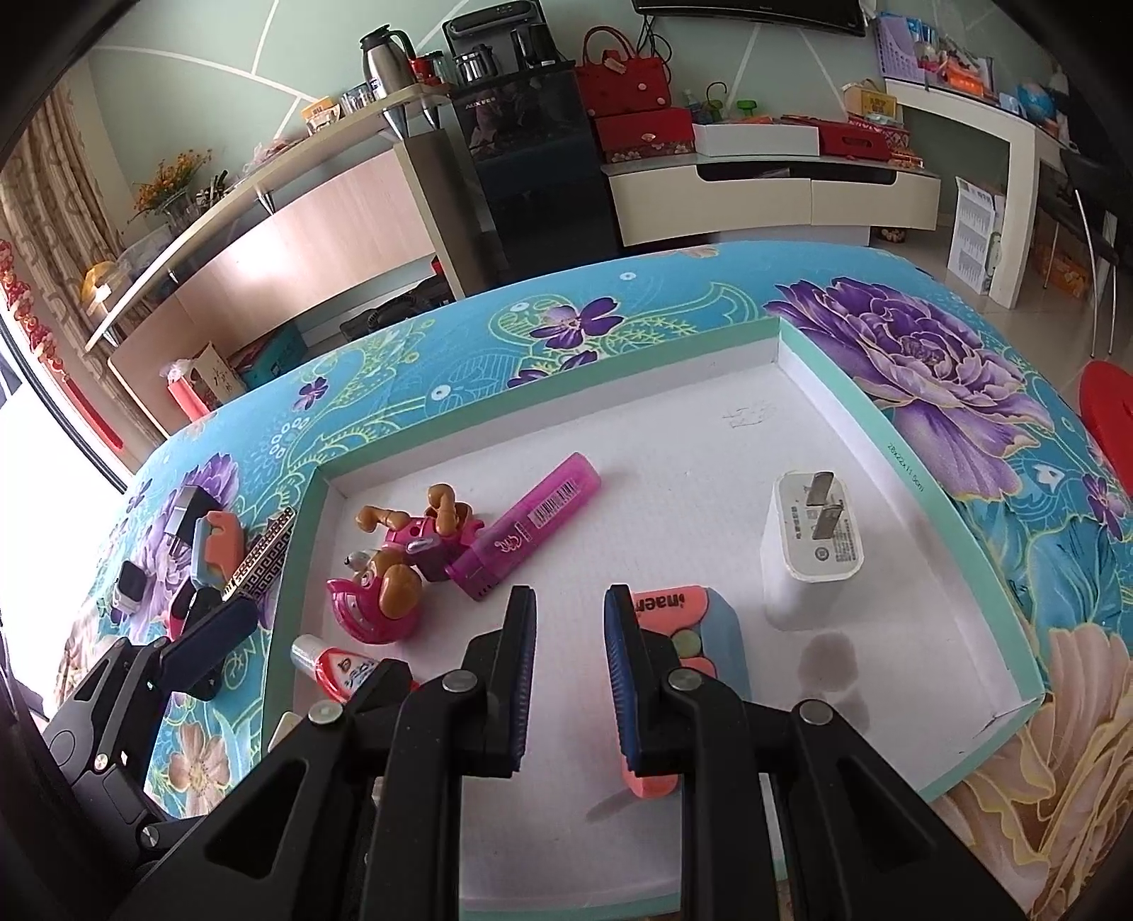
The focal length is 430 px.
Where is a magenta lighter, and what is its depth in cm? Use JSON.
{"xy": [527, 524], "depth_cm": 18.5}
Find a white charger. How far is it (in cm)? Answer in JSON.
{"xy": [811, 560], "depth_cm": 11.2}
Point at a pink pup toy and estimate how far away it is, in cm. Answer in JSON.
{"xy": [389, 574], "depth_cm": 16.0}
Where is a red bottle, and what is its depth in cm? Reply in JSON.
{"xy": [340, 669], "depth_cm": 15.2}
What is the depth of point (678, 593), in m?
0.138
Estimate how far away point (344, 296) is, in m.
1.425
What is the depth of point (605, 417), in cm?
23.1
